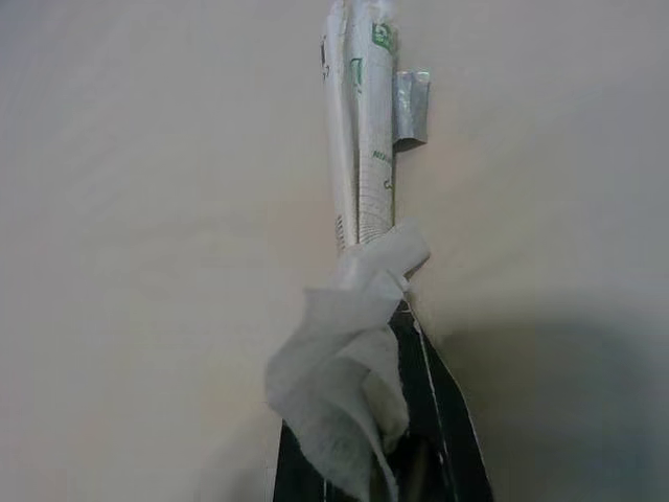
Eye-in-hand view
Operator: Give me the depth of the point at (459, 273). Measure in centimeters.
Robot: about 10.8 cm
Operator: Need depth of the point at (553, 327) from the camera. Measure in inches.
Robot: about 3.6 in
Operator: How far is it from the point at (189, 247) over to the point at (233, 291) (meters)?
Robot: about 0.037 m
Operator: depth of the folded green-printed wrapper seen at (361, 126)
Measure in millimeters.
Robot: about 118 mm
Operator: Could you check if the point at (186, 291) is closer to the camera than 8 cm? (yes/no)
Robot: no
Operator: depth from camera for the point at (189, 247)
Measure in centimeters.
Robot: about 17.6 cm
